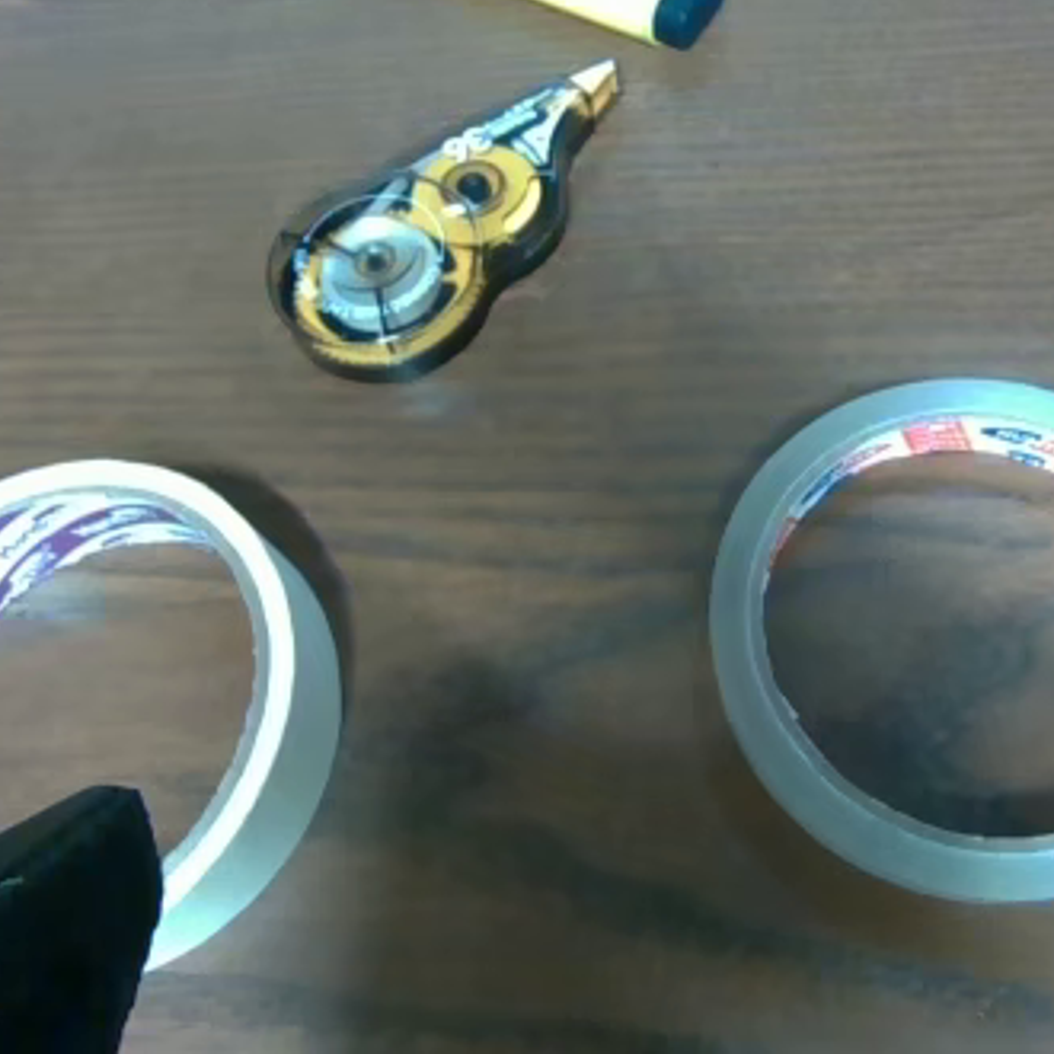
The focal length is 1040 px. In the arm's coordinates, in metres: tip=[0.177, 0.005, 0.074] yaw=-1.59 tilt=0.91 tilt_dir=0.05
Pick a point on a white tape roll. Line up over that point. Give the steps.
White tape roll: at (59, 512)
Going straight down, the gripper lands at: (663, 907)
Gap right in the image ≈ -0.115 m
Gap up in the image ≈ 0.069 m
Image right, in the arm's axes = (cos(yaw), sin(yaw)) = (cos(-1.59), sin(-1.59)) = (-0.019, -1.000)
Image up, in the arm's axes = (-sin(yaw), cos(yaw)) = (1.000, -0.019)
Move = gap right · image right + gap up · image up = -0.115 · (-0.019, -1.000) + 0.069 · (1.000, -0.019) = (0.071, 0.114) m
New position = tip + move = (0.177, 0.005) + (0.071, 0.114) = (0.248, 0.119) m
Distance to move = √(0.071² + 0.114²) = 0.134 m
Lined up before the move (within 0.02 m)? 0.134 ≥ 0.02, so no
